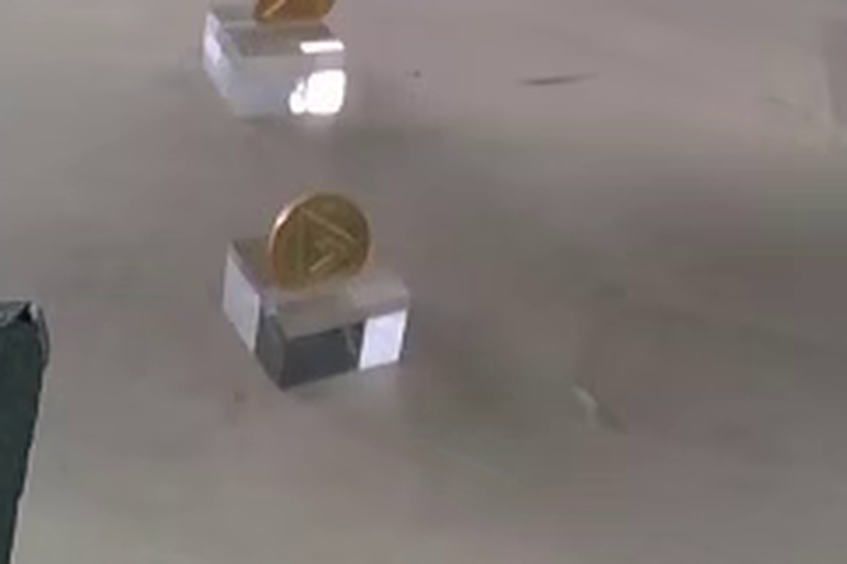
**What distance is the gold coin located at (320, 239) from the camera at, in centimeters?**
27.1

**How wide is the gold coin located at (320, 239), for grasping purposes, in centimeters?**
2.2

